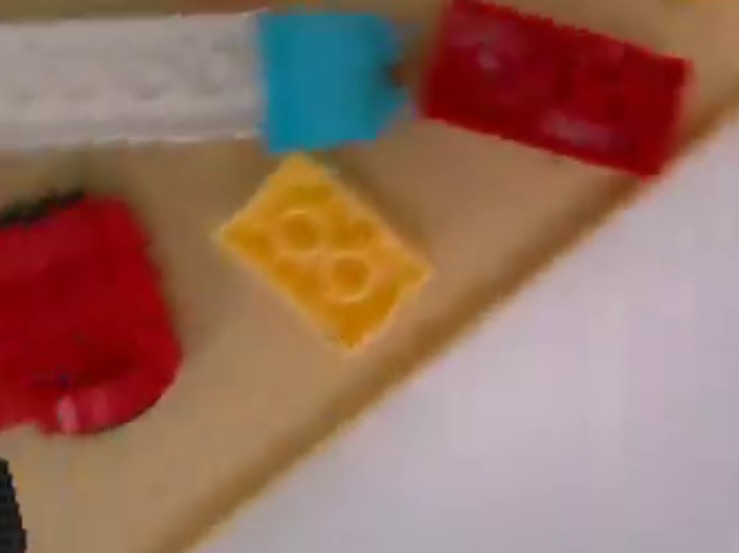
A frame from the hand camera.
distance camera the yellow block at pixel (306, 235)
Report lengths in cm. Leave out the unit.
22.8
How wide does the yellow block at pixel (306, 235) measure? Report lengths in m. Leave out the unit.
0.033
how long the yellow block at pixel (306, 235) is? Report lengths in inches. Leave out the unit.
1.9
